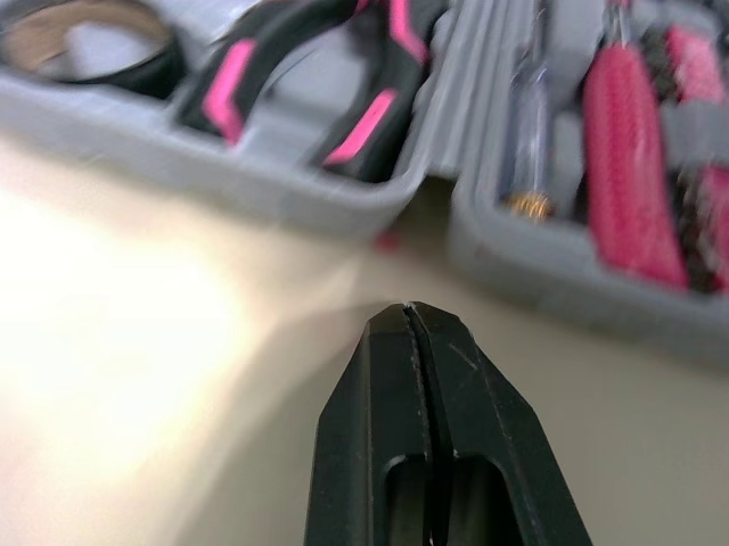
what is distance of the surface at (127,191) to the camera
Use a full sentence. The z-distance from the camera to the surface at (127,191) is 92 mm.
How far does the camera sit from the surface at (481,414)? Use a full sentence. The surface at (481,414) has a depth from the camera of 62 mm.
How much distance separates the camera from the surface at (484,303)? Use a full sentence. In camera coordinates, the surface at (484,303) has a depth of 100 mm.
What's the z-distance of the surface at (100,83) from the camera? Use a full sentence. The surface at (100,83) appears at a camera distance of 92 mm.
